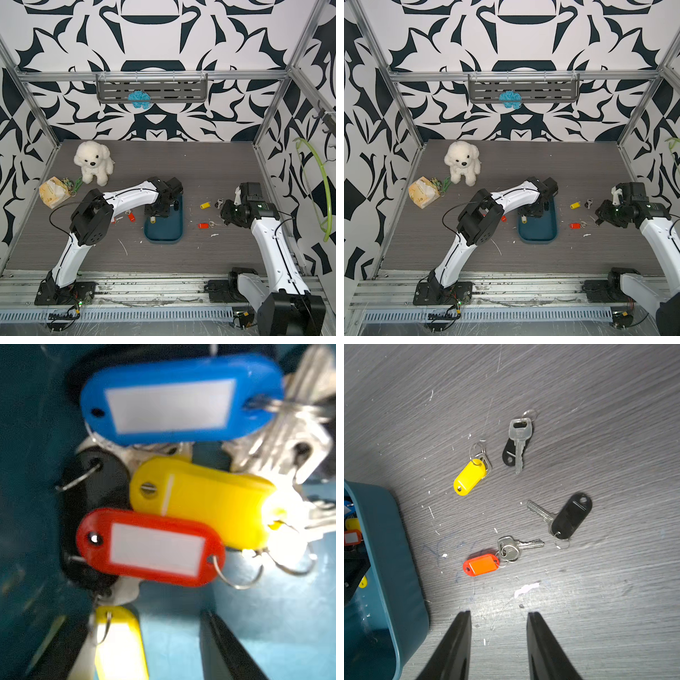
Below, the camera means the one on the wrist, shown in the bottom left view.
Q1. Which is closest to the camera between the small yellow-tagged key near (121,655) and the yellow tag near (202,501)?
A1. yellow tag

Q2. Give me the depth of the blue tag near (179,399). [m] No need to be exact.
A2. 0.06

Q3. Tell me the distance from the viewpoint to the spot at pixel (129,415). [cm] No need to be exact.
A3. 6

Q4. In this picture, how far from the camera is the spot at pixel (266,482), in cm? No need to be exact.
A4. 7

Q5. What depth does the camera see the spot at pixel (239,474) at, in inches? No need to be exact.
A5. 3

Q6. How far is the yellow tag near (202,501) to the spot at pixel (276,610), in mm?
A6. 53

